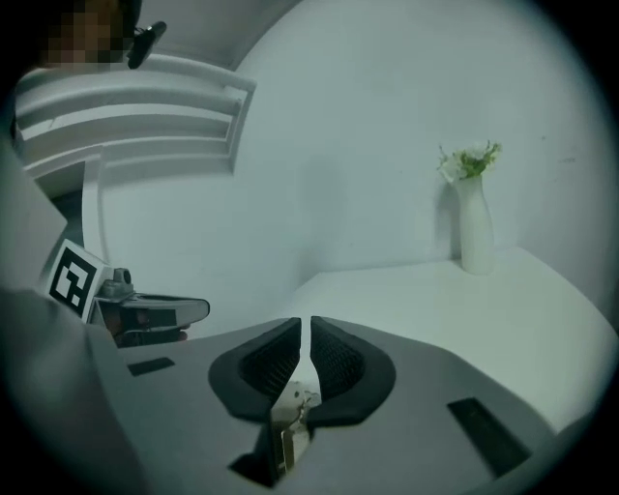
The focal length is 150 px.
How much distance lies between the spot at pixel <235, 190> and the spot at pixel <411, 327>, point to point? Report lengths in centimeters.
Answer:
125.1 cm
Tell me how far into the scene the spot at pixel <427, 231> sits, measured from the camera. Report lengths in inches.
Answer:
15.7 in
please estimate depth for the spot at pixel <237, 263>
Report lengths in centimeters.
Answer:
97.0 cm
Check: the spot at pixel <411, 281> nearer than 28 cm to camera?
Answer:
No
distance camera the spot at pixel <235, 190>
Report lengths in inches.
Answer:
40.5 in
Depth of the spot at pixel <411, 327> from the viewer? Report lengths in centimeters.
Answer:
22.2 cm
